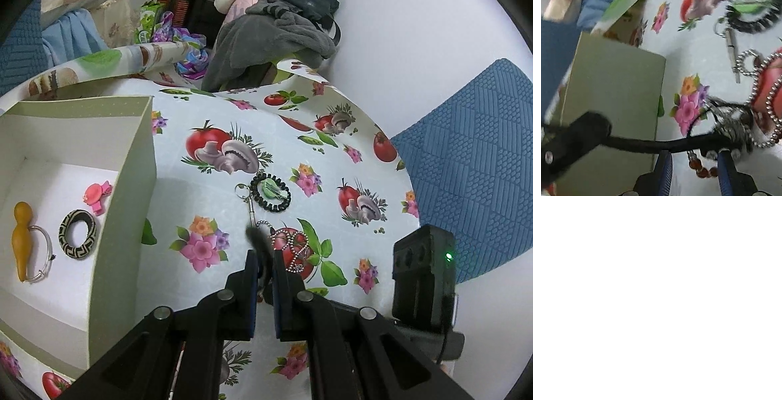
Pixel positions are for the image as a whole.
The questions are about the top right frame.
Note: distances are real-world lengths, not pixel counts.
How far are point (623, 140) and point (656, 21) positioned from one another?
0.810 feet

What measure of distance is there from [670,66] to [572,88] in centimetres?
11.4

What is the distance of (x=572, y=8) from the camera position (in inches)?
20.79

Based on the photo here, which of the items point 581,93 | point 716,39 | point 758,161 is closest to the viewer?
point 758,161

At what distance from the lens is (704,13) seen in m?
0.205

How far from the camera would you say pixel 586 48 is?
217mm

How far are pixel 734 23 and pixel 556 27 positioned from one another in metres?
0.475

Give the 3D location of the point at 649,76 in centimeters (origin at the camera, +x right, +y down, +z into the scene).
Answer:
(-1.4, -2.5, 24.9)

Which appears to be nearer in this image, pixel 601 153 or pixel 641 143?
pixel 641 143

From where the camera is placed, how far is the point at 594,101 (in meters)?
0.213

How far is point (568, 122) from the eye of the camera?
0.648 feet

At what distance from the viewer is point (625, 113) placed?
0.229m

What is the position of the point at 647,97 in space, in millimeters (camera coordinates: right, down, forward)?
(-16, 0, 245)

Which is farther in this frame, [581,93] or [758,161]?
[581,93]

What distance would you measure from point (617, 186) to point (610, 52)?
5.75 inches

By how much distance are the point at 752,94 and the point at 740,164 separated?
0.050 metres

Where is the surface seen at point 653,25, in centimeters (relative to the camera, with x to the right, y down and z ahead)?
(-1.5, -11.8, 33.2)

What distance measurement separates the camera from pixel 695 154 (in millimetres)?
172

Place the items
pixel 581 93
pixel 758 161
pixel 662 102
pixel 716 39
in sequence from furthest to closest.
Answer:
pixel 662 102
pixel 581 93
pixel 716 39
pixel 758 161

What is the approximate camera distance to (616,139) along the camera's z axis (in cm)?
12.3

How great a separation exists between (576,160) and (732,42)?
143 mm

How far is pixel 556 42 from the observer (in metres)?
0.475

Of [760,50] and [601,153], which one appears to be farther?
[601,153]
